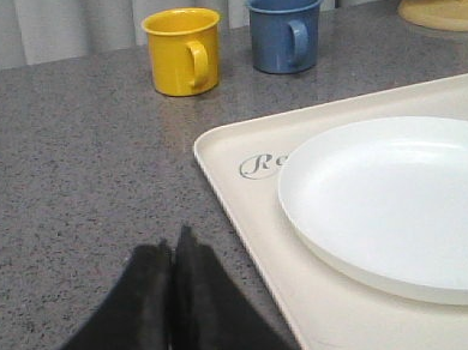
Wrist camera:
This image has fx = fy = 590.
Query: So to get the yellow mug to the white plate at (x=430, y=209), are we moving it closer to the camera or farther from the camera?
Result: closer
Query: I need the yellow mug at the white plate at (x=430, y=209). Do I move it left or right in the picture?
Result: right
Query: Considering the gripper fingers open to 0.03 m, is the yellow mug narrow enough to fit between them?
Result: No.
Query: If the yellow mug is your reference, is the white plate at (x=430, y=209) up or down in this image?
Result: down
